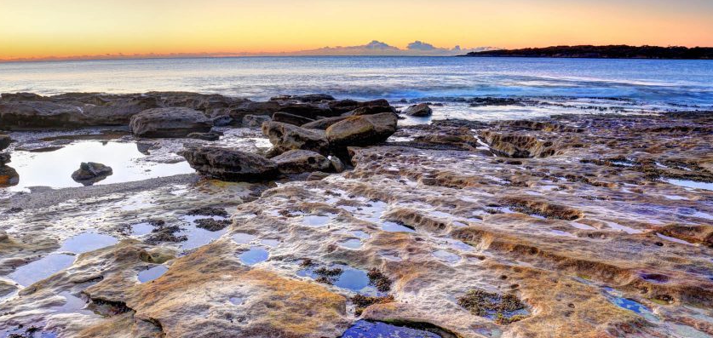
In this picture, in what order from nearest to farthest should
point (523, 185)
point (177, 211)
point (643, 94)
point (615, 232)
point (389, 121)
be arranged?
point (615, 232), point (177, 211), point (523, 185), point (389, 121), point (643, 94)

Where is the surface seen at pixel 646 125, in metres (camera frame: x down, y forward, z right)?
(-1.39, 15.96, 9.33)

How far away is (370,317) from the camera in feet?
12.0

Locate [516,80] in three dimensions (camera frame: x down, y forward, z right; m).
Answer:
(-8.87, 47.96, 15.83)

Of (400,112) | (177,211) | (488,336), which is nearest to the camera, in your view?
(488,336)

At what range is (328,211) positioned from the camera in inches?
254

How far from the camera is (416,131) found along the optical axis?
51.7 ft

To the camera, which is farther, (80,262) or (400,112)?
(400,112)

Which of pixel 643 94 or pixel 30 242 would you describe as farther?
pixel 643 94

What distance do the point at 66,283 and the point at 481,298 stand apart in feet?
12.8

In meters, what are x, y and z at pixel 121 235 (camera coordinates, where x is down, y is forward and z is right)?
(0.87, 5.54, -3.08)

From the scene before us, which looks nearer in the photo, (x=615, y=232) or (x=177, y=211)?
(x=615, y=232)

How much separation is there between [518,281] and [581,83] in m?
42.9

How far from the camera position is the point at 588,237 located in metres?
5.42

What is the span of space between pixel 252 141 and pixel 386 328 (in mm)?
11182

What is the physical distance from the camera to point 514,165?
31.5 feet

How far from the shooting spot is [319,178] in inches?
346

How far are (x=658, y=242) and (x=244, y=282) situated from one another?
14.7ft

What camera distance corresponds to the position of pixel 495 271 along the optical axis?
178 inches

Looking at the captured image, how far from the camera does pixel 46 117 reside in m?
15.7

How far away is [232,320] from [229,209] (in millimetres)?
3559

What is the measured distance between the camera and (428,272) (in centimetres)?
447

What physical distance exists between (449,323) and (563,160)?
293 inches
